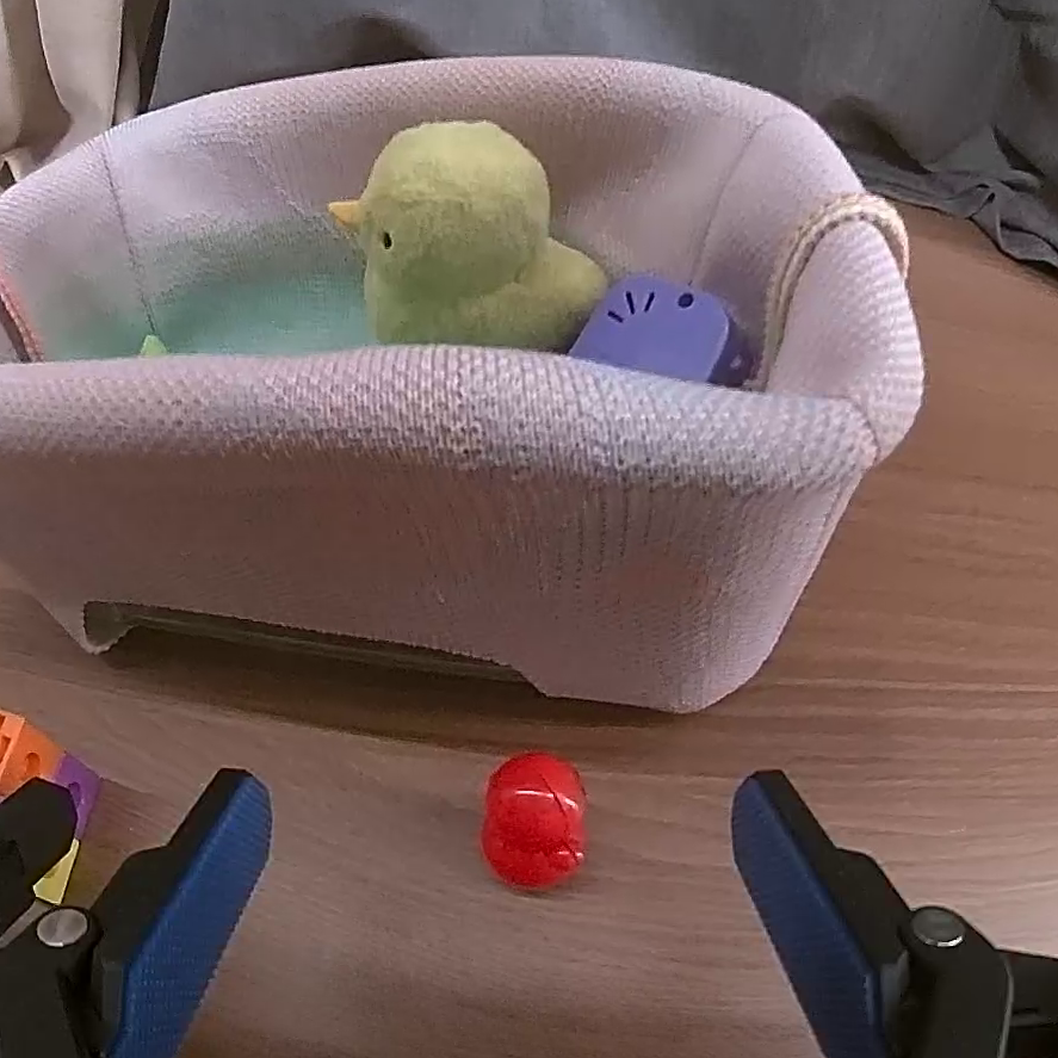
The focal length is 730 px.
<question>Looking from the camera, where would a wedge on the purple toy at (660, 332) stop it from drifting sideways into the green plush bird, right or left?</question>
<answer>left</answer>
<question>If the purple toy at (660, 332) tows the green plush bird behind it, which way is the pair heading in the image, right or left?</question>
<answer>right</answer>
